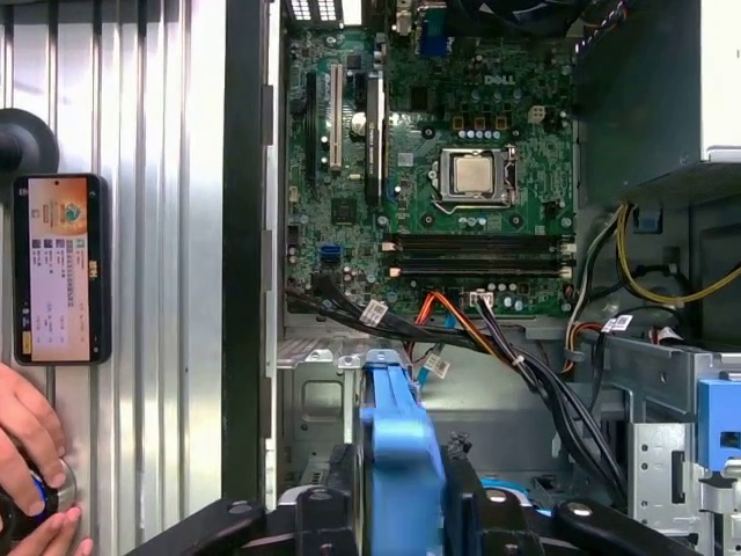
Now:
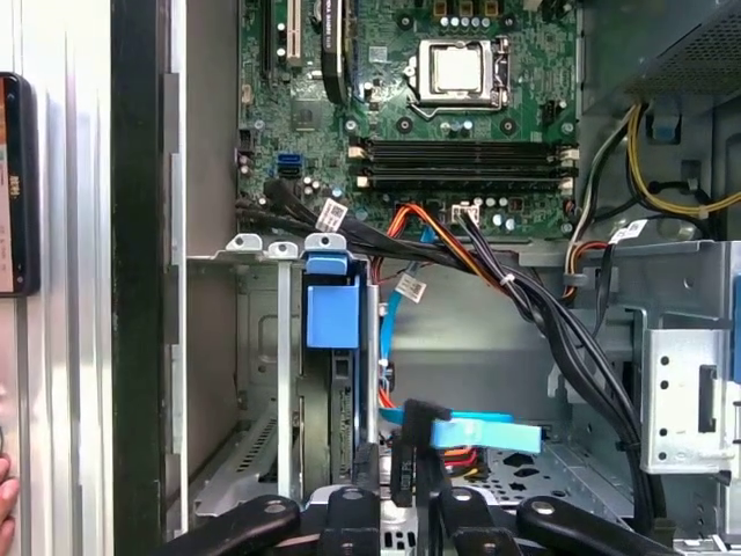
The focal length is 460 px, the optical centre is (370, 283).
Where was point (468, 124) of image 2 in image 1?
[482, 219]
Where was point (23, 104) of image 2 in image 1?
[102, 199]
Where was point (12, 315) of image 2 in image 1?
[86, 380]
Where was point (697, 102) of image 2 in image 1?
[676, 200]
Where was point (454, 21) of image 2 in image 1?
[470, 133]
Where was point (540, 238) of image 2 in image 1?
[543, 314]
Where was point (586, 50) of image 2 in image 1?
[581, 155]
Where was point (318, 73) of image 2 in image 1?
[355, 177]
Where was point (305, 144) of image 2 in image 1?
[343, 235]
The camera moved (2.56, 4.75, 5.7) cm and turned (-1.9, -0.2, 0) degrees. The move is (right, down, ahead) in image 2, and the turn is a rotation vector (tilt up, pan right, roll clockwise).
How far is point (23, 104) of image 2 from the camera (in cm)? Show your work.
In image 1: (102, 199)
Lens distortion: small
With the camera's turn undone = (102, 199) rotated by (1.9, 0.2, 0) degrees = (102, 183)
Parallax in x = 102 - 23 = 79 px
Pixels from centre = 102 - 370 = -268 px
Depth = (focal length × move right - pixels from centre × move ahead) / parallax = (460 × 2.56 - (-268) × 5.7) / 79 = (1177.6 - (-1527.6)) / 79 = 2705.2 / 79 = 34.2 cm
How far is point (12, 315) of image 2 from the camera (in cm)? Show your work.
In image 1: (86, 380)
Lens distortion: small
With the camera's turn undone = (86, 380) rotated by (1.9, 0.2, 0) degrees = (90, 364)
Parallax in x = 90 - 12 = 78 px
Pixels from centre = 90 - 370 = -280 px
Depth = (focal length × move right - pixels from centre × move ahead) / parallax = (460 × 2.56 - (-280) × 5.7) / 78 = (1177.6 - (-1596)) / 78 = 2773.6 / 78 = 35.6 cm
